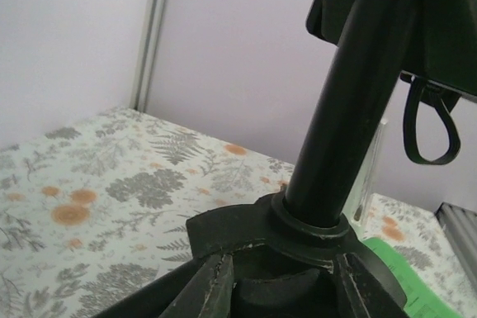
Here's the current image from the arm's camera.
### Splitting the image with a vertical line between the pole near (x=339, y=138) and the hub near (x=257, y=233), is the hub near (x=257, y=233) in the left or right part?
left

### If you cut the photo in half but wanted to keep the pole near (x=339, y=138), which half would you keep, left or right?
right

